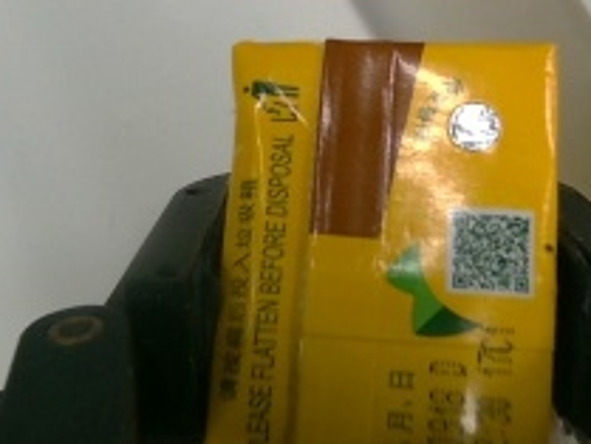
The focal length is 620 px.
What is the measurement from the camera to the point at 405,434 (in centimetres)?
7.4

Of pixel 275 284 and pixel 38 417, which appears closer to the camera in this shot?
pixel 38 417

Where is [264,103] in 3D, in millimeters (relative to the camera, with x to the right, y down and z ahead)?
(-4, -16, 80)

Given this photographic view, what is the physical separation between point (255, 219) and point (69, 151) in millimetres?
130

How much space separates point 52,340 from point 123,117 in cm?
13.2

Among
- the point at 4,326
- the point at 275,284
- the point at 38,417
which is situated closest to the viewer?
the point at 38,417

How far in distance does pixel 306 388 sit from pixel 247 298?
13 mm

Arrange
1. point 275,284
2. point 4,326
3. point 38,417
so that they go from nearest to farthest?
1. point 38,417
2. point 275,284
3. point 4,326

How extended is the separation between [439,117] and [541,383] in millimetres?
35

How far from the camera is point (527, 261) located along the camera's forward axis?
0.075 meters

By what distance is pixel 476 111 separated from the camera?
77 mm

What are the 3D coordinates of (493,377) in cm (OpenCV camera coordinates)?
(2.4, 1.9, 7.4)

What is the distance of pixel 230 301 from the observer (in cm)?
7.9

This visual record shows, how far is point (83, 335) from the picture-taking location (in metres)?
0.070

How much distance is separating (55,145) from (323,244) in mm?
140

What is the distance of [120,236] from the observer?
0.607 feet

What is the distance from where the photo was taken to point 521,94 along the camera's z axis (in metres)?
0.078

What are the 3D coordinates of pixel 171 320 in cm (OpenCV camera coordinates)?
(-1.4, 1.1, 7.3)

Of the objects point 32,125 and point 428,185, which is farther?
point 32,125

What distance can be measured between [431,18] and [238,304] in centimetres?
13.4

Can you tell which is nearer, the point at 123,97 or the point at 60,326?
the point at 60,326

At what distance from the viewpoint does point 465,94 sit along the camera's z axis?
7.8 cm

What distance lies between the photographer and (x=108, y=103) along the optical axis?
0.191 metres
